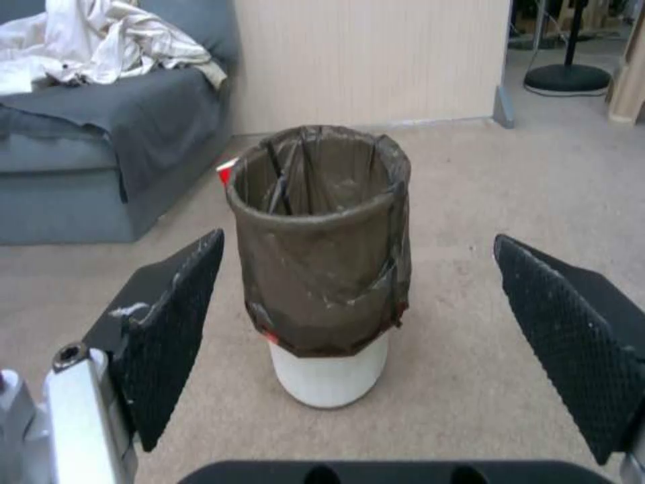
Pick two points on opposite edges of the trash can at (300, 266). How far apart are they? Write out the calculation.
Real size ≈ 22.5 cm
Opposite edges: (242, 267), (410, 265)
Size in pixels = √((410 − 242)² + (267 − 265)²) = 168 px
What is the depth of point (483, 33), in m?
1.326
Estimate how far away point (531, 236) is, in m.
0.774
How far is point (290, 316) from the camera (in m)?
0.402
